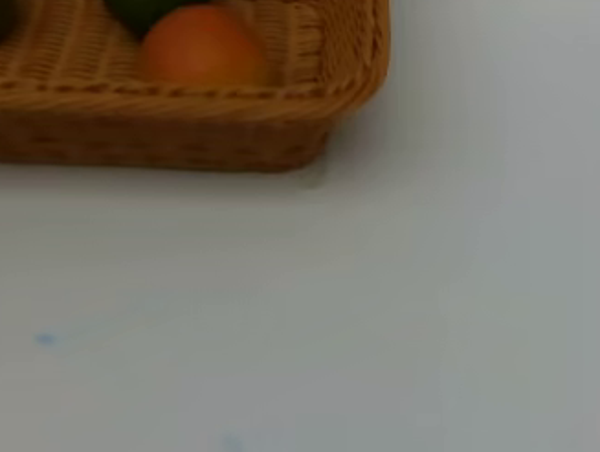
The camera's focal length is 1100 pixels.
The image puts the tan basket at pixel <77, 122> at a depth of 52.0 centimetres.
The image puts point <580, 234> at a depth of 52.9 centimetres.
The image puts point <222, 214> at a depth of 54.0 centimetres.
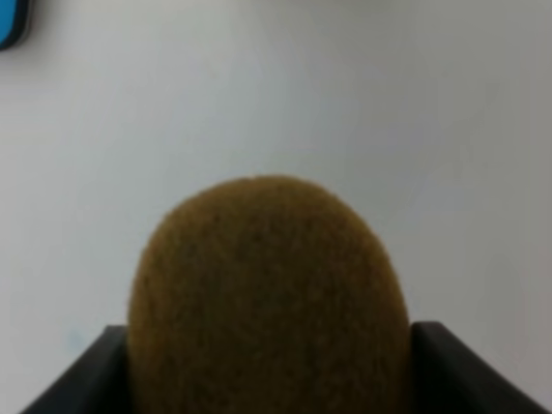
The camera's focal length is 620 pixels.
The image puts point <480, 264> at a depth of 23.1 centimetres.
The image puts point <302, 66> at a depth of 19.9 centimetres.
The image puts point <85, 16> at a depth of 18.5 centimetres.
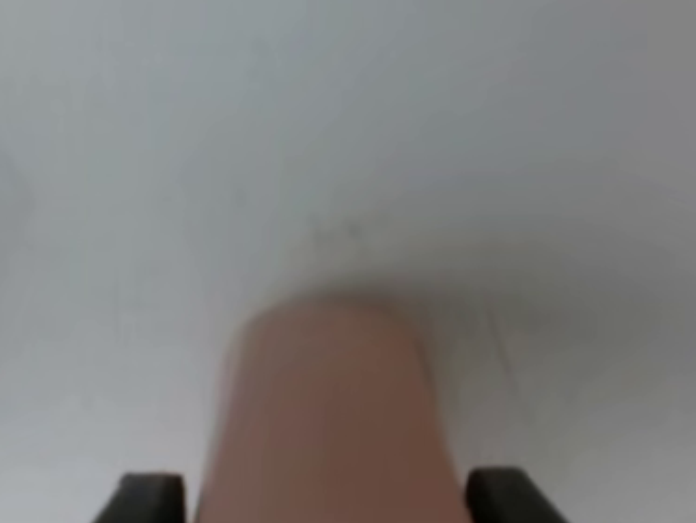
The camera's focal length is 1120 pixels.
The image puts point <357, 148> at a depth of 16.8 centimetres.
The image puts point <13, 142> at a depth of 16.8 centimetres.
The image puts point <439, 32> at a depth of 16.4 centimetres.
